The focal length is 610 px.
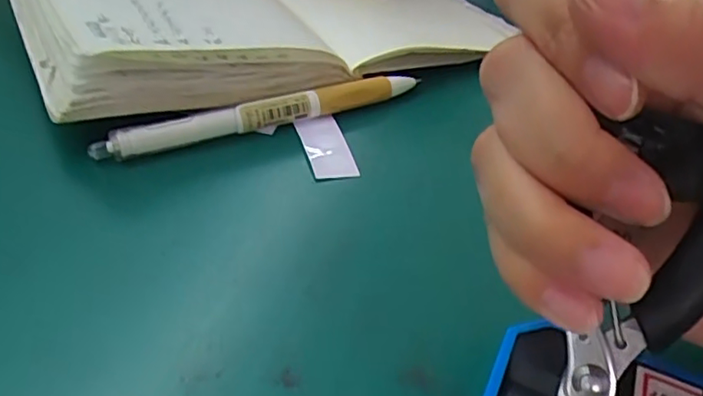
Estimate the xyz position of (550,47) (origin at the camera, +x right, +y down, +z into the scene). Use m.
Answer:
(0.041, -0.031, 0.126)

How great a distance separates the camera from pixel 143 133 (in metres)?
0.23

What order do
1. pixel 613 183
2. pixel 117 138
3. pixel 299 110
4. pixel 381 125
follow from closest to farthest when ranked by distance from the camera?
1. pixel 613 183
2. pixel 117 138
3. pixel 299 110
4. pixel 381 125

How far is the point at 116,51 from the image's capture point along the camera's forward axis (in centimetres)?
21.6

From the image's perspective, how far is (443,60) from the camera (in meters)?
0.30

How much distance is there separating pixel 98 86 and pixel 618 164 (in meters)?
0.18

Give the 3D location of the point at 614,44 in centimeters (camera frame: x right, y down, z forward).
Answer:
(4.8, -2.8, 11.2)

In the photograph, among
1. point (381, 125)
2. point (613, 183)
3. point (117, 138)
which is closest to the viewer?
point (613, 183)

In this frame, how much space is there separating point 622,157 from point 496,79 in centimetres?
3.1

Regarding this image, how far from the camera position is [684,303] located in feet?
0.43

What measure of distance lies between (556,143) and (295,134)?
0.500 ft

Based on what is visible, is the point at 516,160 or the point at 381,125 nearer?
the point at 516,160

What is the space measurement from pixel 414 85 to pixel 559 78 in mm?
165

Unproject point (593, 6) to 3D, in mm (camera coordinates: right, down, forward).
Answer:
(44, -35, 111)

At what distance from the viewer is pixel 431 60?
0.30 m

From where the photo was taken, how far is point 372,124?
10.97 inches

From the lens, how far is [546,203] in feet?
0.41

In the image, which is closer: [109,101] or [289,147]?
[109,101]

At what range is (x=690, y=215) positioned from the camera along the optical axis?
13.2 cm

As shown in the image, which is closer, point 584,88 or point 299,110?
point 584,88

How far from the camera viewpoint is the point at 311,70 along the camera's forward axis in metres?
0.26

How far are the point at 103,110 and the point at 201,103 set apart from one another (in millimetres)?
37

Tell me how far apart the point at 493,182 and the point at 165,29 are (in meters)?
0.17
